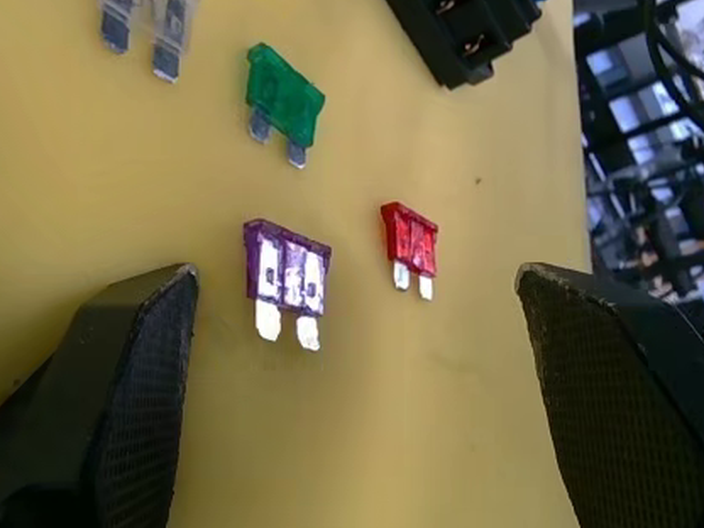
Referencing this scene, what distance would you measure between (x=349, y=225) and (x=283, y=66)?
3.4 centimetres

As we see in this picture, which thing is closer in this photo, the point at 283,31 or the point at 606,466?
the point at 606,466

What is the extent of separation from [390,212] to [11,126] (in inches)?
3.26

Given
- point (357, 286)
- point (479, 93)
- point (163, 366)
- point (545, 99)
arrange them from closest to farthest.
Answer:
point (163, 366), point (357, 286), point (479, 93), point (545, 99)

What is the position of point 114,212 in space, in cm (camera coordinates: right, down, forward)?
(-3.3, -0.7, 8.8)

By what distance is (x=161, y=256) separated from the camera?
0.092m

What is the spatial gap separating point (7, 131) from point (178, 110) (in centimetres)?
3.1

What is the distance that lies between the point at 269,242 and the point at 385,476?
0.045 m

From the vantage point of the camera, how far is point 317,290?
0.376ft

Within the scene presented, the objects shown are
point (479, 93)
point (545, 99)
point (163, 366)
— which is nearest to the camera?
point (163, 366)

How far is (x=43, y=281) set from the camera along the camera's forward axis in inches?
3.00

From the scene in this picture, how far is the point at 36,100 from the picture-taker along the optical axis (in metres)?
0.081

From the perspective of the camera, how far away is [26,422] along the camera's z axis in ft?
0.182

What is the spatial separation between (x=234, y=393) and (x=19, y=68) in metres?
0.053

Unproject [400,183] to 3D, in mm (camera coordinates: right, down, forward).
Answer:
(11, -19, 157)

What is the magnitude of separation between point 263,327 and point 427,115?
0.102m

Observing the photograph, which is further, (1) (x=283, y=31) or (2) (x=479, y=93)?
(2) (x=479, y=93)

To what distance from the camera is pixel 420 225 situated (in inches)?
5.92

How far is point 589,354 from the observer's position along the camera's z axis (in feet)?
0.258

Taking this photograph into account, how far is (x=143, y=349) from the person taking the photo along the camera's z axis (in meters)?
0.064

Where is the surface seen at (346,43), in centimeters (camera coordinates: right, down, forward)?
(-0.2, -5.3, 15.7)

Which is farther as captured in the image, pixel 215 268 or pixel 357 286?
pixel 357 286

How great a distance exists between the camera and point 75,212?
0.082 m
